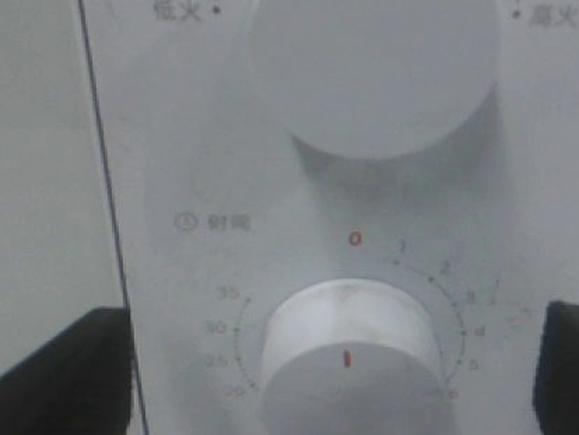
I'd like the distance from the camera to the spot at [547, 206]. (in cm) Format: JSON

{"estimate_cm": 13.0}

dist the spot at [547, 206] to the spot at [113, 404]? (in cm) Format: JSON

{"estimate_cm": 8.4}

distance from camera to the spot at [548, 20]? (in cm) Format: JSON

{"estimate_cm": 11.1}

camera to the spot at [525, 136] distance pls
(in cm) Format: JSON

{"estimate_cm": 12.2}

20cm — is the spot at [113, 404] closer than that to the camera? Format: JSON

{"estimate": true}

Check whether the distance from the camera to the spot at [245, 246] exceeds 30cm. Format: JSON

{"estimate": false}

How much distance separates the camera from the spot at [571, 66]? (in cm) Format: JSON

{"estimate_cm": 11.5}

